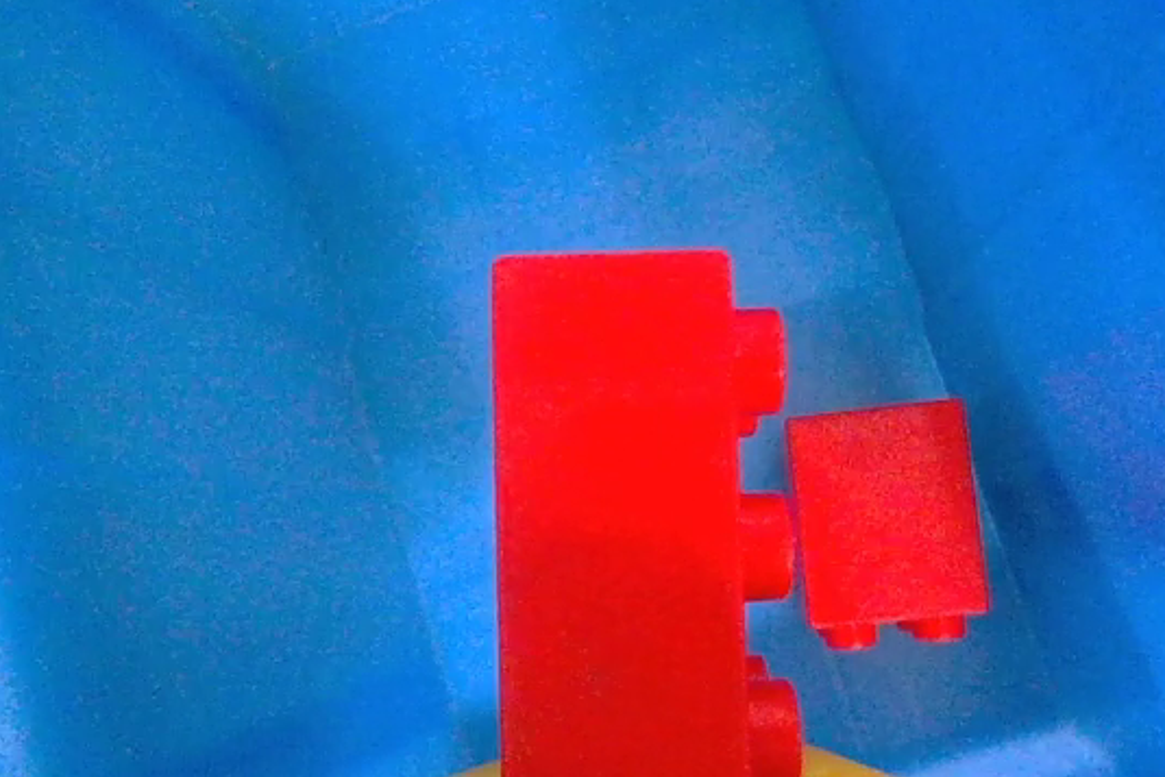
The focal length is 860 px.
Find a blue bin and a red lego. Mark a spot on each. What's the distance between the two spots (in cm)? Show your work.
Blue bin: at (227, 188), depth ≈ 16.9 cm
Red lego: at (880, 475), depth ≈ 15.2 cm
Difference in the image plane ≈ 13.8 cm
Depth difference = 16.9 − 15.2 = 1.7 cm
Total distance = √(difference in the image plane² + depth difference²) = √(13.8² + 1.7²) = 13.9 cm
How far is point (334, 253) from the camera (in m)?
0.202
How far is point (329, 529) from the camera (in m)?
0.166
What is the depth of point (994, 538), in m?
0.176
